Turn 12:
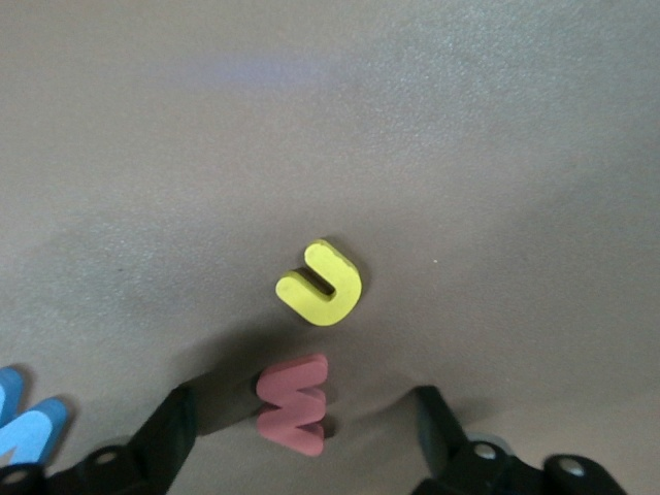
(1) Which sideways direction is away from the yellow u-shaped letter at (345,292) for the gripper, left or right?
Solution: Left.
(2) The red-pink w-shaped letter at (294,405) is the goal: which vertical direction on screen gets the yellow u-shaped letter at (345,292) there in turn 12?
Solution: Down.
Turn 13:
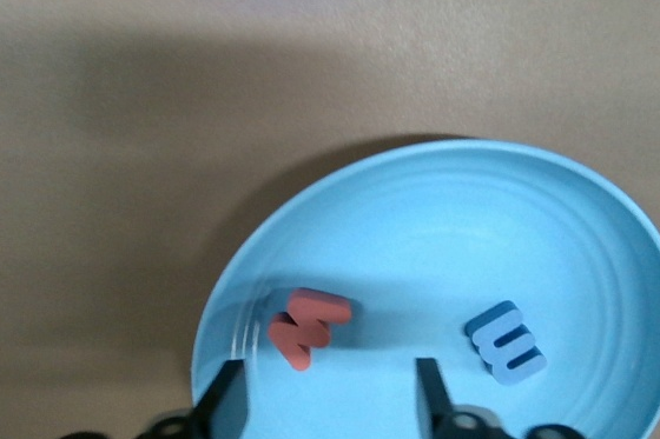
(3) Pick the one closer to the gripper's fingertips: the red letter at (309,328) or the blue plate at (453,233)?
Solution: The red letter.
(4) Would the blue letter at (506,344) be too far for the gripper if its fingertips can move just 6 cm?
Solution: Yep.
